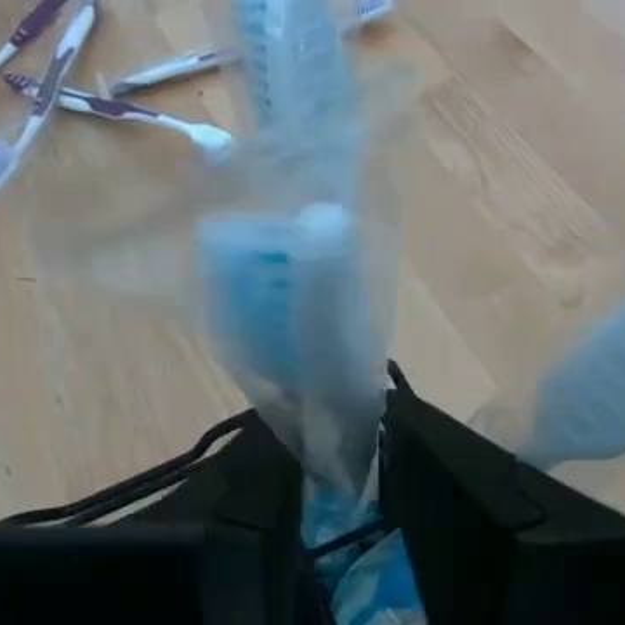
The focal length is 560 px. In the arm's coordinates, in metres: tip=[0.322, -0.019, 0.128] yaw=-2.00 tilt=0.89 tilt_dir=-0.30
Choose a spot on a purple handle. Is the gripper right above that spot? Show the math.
Purple handle: at (33, 25)
Where the gripper would land: (370, 523)
Offset right in the image ≈ -0.213 m
Offset up in the image ≈ 0.338 m
Image right, in the arm's axes = (cos(yaw), sin(yaw)) = (cos(-2.00), sin(-2.00)) = (-0.416, -0.909)
Image up, in the arm's axes = (-sin(yaw), cos(yaw)) = (0.909, -0.416)
Move = offset right × image right + offset up × image up = -0.213 × (-0.416, -0.909) + 0.338 × (0.909, -0.416) = (0.396, 0.053) m
Goal = tip + move = (0.322, -0.019) + (0.396, 0.053) = (0.718, 0.034) m
Length of the move = √(0.396² + 0.053²) = 0.400 m
Lined up (within 0.02 m)? 0.400 ≥ 0.02, so no
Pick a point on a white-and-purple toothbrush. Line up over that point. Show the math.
White-and-purple toothbrush: at (207, 136)
Where the gripper would land: (370, 523)
Offset right in the image ≈ -0.077 m
Offset up in the image ≈ 0.210 m
Image right, in the arm's axes = (cos(yaw), sin(yaw)) = (cos(-2.00), sin(-2.00)) = (-0.416, -0.909)
Image up, in the arm's axes = (-sin(yaw), cos(yaw)) = (0.909, -0.416)
Move = offset right × image right + offset up × image up = -0.077 × (-0.416, -0.909) + 0.210 × (0.909, -0.416) = (0.223, -0.017) m
Goal = tip + move = (0.322, -0.019) + (0.223, -0.017) = (0.545, -0.036) m
Length of the move = √(0.223² + (-0.017)²) = 0.224 m
Lined up before the move (within 0.02 m)? 0.224 ≥ 0.02, so no
